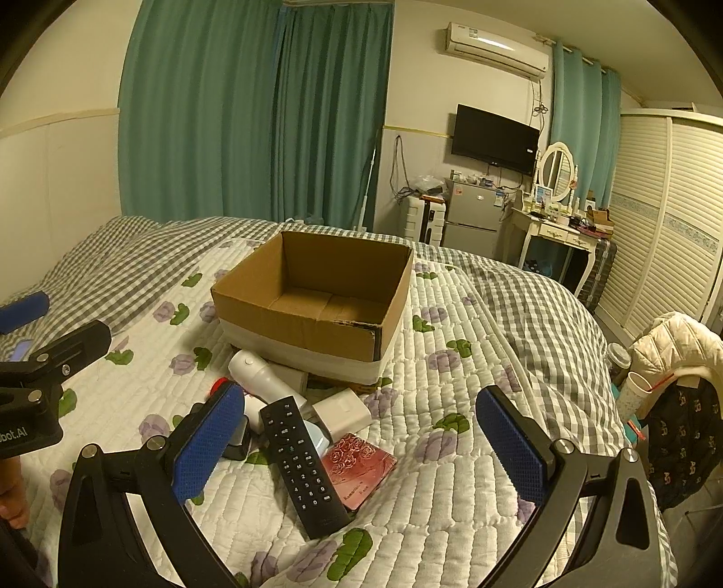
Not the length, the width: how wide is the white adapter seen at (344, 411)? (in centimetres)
About 5 centimetres.
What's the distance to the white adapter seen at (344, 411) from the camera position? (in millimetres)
About 290 millimetres.
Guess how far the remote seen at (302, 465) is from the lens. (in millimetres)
About 220 millimetres.
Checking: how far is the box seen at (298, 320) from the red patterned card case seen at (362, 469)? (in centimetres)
About 16 centimetres.
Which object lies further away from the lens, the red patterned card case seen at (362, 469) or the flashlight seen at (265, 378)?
The flashlight.
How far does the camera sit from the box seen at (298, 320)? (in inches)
About 11 inches.
